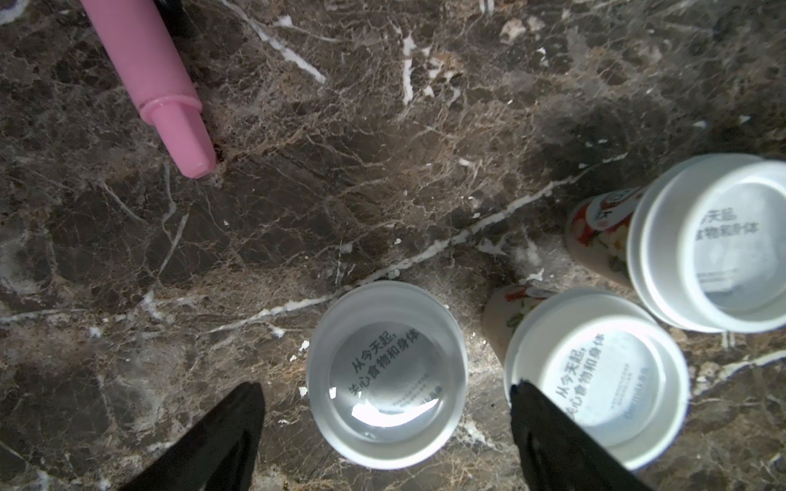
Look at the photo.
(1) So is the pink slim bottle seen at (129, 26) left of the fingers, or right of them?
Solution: Left.
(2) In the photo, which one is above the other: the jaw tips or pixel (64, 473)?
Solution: The jaw tips.
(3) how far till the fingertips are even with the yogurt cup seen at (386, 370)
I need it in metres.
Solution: 0.018 meters.
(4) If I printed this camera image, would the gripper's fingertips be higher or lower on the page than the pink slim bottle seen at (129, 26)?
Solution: Lower.
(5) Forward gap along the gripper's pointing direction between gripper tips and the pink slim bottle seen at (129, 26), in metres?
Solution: 0.115 meters.
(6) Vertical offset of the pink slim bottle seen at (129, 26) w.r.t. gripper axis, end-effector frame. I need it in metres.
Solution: Up 0.116 meters.
